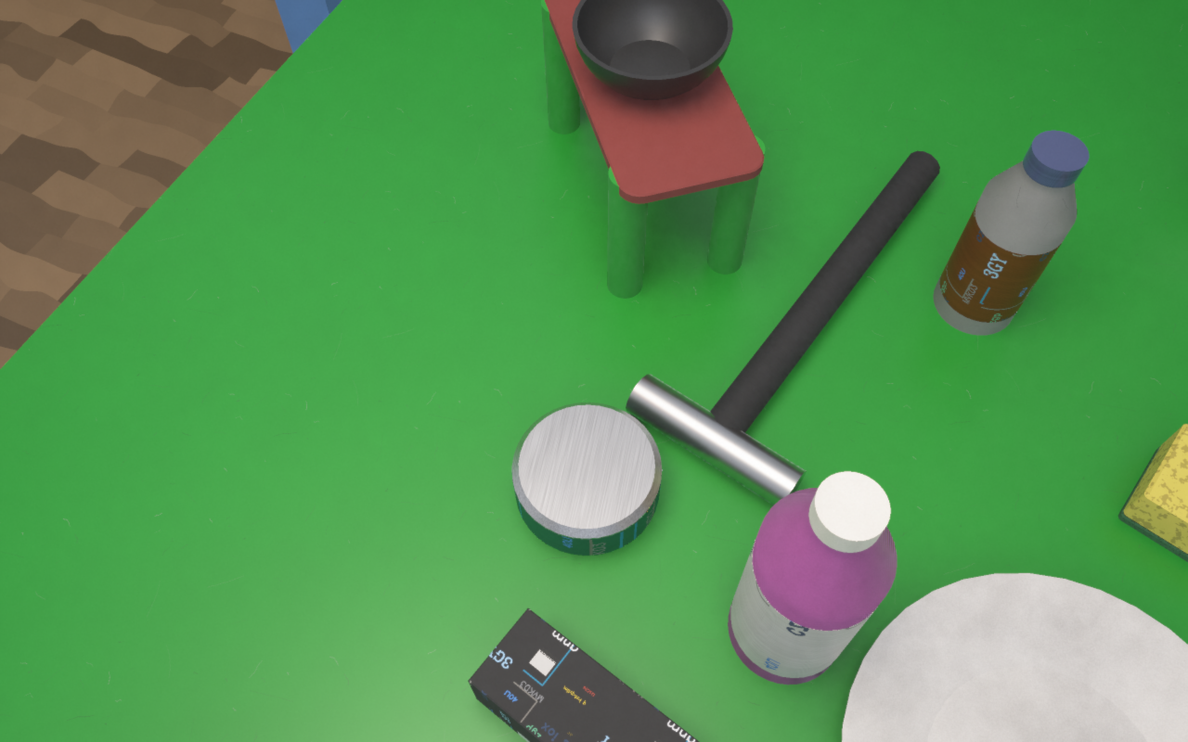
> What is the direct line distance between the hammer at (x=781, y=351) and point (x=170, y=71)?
Approximately 72.3 in.
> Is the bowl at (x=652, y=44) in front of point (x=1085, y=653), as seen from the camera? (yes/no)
no
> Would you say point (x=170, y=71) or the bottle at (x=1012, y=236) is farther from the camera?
Point (x=170, y=71), it's more distant.
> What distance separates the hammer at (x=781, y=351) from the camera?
That's 23.4 in.
